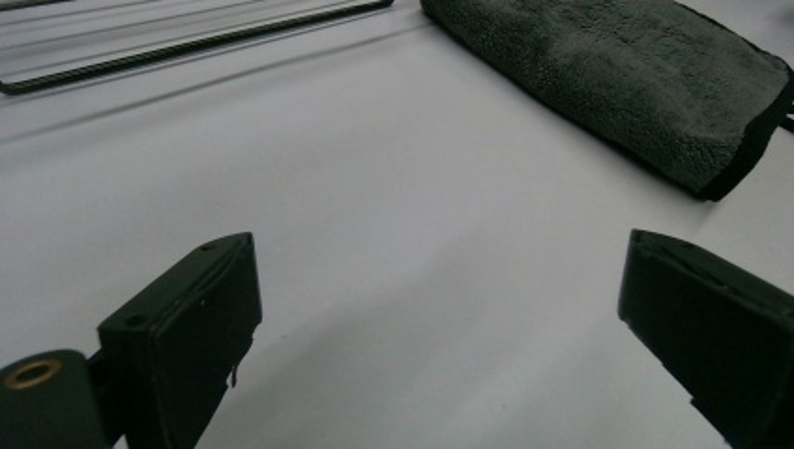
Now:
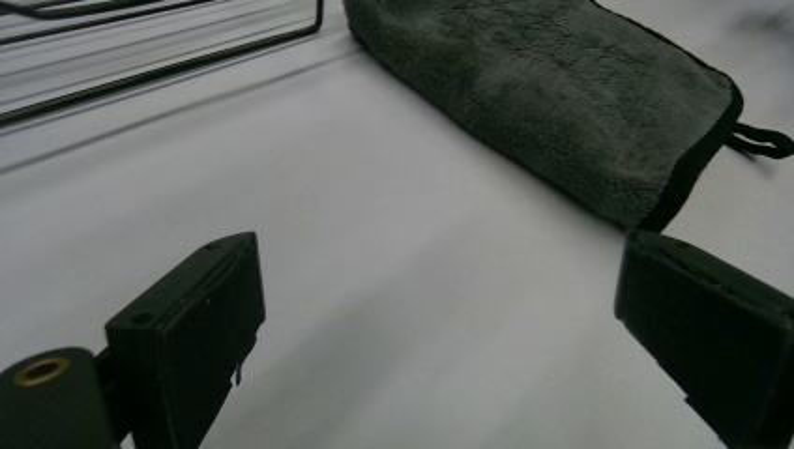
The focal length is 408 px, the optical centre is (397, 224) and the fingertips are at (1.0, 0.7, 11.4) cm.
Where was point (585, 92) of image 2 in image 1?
[650, 66]
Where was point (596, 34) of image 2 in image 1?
[654, 17]
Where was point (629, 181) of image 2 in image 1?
[703, 140]
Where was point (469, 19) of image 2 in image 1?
out of view
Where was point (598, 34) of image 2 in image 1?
[656, 17]
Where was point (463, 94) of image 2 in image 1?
[537, 62]
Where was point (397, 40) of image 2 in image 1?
[473, 11]
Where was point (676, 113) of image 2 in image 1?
[738, 88]
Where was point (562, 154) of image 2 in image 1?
[636, 116]
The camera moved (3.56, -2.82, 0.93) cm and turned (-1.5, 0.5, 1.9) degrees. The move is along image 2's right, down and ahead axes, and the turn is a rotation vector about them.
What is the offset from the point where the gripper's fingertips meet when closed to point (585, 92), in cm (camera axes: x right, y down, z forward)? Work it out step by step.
Same point in image 1: (650, 66)
Lens distortion: small
With the camera's turn undone = (650, 66) rotated by (1.5, -0.5, -1.9) degrees = (642, 46)
Parallax in x = 642 - 585 = 57 px
Pixels from centre = 642 - 397 = 245 px
Depth = (focal length * move right - pixels from centre * move ahead) / parallax = (408 * 3.56 - 245 * 0.93) / 57 = (1452.48 - 227.85) / 57 = 1224.63 / 57 = 21.5 cm
Right of the camera = (x - centre x) * depth / focal length = (585 - 397) * 21.5 / 408 = 9.9 cm
Down from the camera = (y - centre y) * depth / focal length = (92 - 224) * 21.5 / 408 = -7.0 cm
Offset = (right, down, depth) - fingertips = (9.9, -7.0, 21.5) - (1.0, 0.7, 11.4) = (8.9, -7.7, 10.1) cm
Would the fingertips close on that exact spot? no
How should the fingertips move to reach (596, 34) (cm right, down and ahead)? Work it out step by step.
Same point in image 1: (654, 17)
Lens distortion: small
With the camera's turn undone = (654, 17) rotated by (1.5, -0.5, -1.9) degrees = (645, -4)
Parallax in x = 645 - 596 = 49 px
Pixels from centre = 645 - 397 = 248 px
Depth = (focal length * move right - pixels from centre * move ahead) / parallax = (408 * 3.56 - 248 * 0.93) / 49 = (1452.48 - 230.64) / 49 = 1221.84 / 49 = 24.9 cm
Right of the camera ~ 12.3 cm
Down from the camera ~ -11.8 cm
Offset = (right, down, depth) - fingertips = (12.3, -11.8, 24.9) - (1.0, 0.7, 11.4) = (11.3, -12.5, 13.5) cm
Would the fingertips close on that exact spot? no
